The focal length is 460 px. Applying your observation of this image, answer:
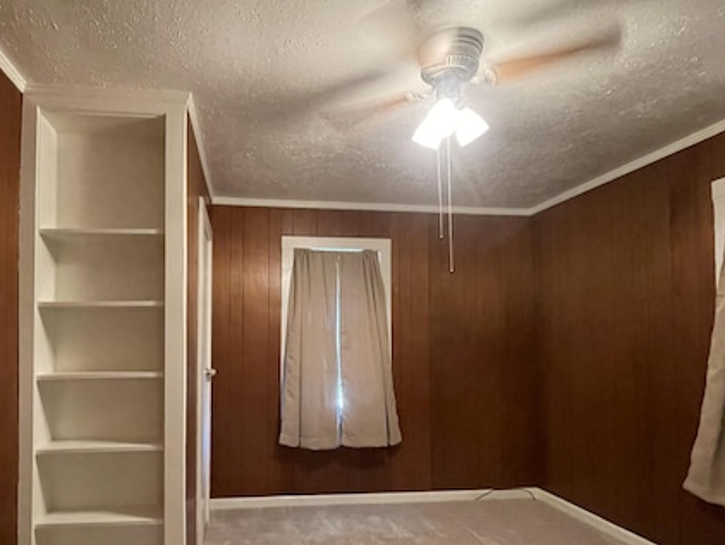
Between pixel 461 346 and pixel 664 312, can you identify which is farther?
pixel 461 346

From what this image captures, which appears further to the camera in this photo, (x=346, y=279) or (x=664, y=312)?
(x=346, y=279)

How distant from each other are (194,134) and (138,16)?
2.75ft

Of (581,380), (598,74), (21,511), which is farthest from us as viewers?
(581,380)

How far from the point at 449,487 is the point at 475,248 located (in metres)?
1.94

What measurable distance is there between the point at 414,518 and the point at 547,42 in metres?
2.87

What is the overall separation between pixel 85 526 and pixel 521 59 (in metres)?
2.60

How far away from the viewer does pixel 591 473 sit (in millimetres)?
3295

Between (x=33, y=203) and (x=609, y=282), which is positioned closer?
(x=33, y=203)

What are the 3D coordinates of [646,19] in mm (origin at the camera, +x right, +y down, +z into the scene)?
(895, -801, 1763)

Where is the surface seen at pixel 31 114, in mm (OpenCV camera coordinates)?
(-1405, -666, 1829)

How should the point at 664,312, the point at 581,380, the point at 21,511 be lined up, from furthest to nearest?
the point at 581,380
the point at 664,312
the point at 21,511

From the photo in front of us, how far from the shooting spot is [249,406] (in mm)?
3299

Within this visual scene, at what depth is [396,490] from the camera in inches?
137

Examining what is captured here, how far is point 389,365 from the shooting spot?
3509mm

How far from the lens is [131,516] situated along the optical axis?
5.82 feet

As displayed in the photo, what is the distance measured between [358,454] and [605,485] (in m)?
1.64

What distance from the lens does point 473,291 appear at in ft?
12.9

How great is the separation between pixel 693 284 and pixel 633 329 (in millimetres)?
451

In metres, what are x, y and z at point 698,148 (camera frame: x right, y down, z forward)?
(1.72, -0.62, 2.81)

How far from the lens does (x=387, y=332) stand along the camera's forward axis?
11.8 ft

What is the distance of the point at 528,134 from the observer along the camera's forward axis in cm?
264

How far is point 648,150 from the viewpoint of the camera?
2998 millimetres
